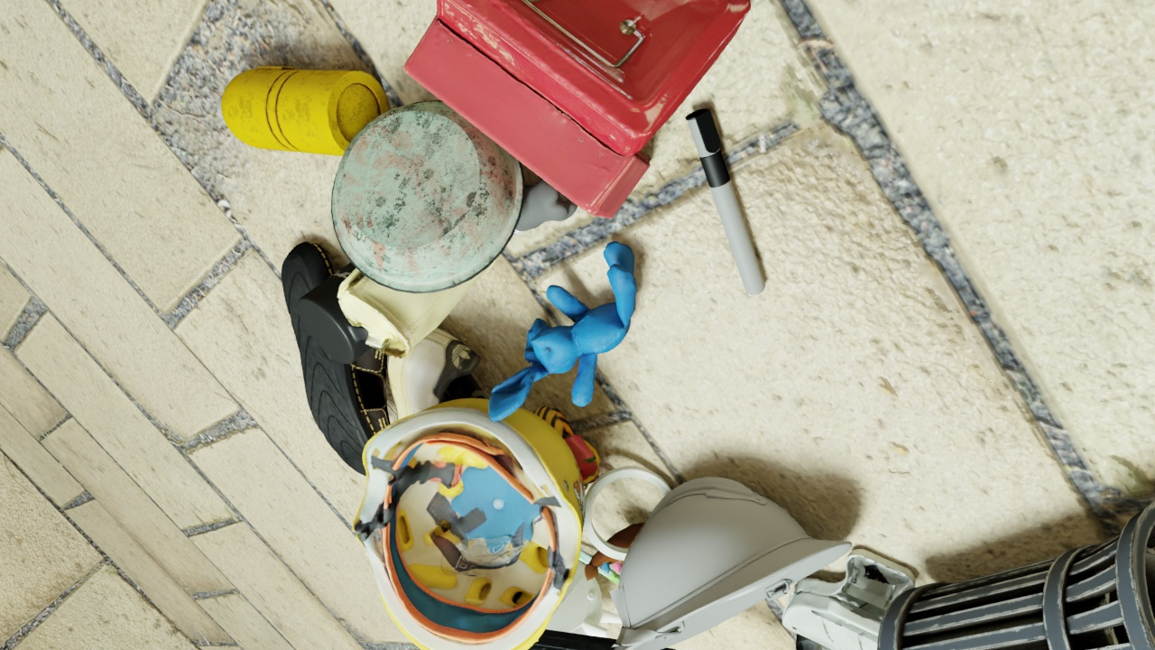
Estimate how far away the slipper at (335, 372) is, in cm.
90.1
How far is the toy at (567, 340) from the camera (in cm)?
69.4
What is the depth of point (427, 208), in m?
0.612
